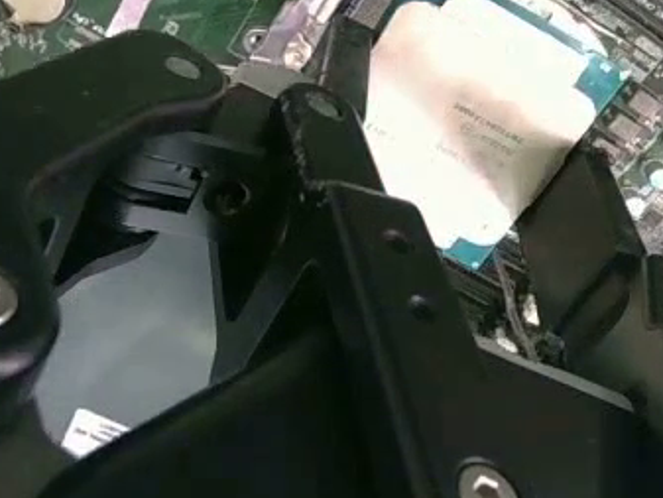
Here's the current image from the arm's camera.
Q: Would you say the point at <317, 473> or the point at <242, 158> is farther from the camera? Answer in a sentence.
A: Of the point at <317, 473> and the point at <242, 158>, the one farther from the camera is the point at <242, 158>.
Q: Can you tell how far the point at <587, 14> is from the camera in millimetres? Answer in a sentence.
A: The estimated depth of the point at <587, 14> from the camera is 235 millimeters.
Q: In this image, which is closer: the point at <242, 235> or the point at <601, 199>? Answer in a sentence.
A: Comparing the point at <242, 235> with the point at <601, 199>, the nearer to the camera is the point at <242, 235>.
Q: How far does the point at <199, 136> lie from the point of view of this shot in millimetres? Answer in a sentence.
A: The distance from the camera to the point at <199, 136> is 103 millimeters.
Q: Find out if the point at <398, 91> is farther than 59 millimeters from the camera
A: Yep
